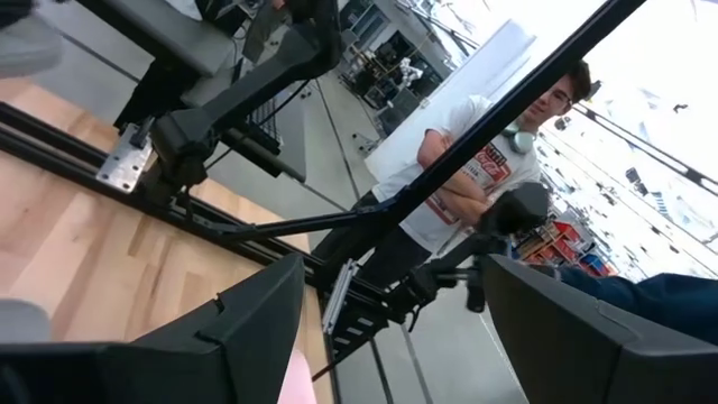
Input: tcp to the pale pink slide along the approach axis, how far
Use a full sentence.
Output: Moving straight along its axis, the tool tip reaches the level of the pale pink slide after 10.5 in.
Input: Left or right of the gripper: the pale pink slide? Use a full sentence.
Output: Compared with the jaws, the pale pink slide is off to the left.
